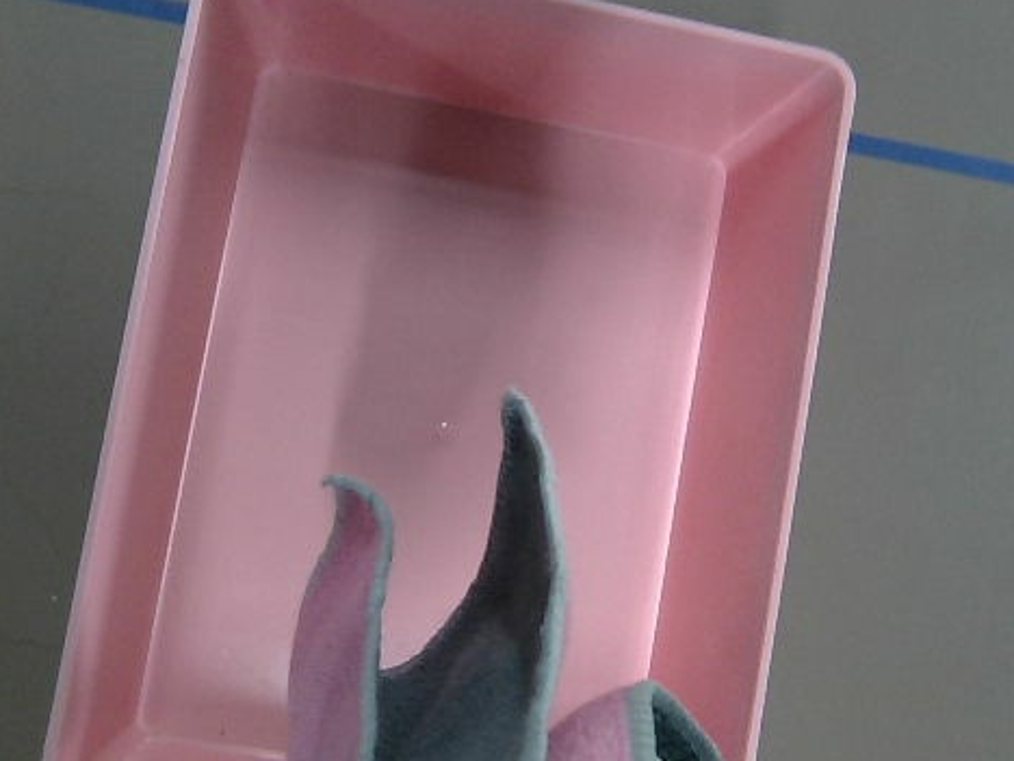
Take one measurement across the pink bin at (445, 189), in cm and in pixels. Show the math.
True size ≈ 24.4 cm
Opposite edges: (117, 377), (791, 506)
Size in pixels = √((791 − 117)² + (506 − 377)²) = 686 px
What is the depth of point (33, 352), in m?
0.44
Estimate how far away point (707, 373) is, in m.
0.46
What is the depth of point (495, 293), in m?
0.46
